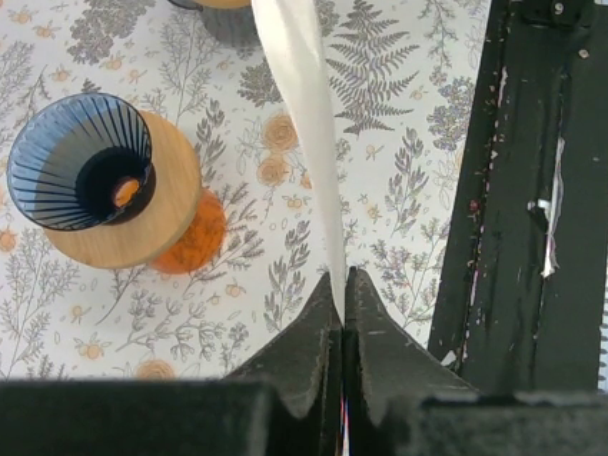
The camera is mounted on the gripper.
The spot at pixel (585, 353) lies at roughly 46.0 cm from the camera.
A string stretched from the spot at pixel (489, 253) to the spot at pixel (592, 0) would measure 28.3 cm.
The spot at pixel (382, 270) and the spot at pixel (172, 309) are 19.7 cm apart.
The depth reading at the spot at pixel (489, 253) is 49.6 cm.
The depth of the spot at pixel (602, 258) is 47.7 cm.
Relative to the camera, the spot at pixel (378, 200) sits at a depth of 52.7 cm.
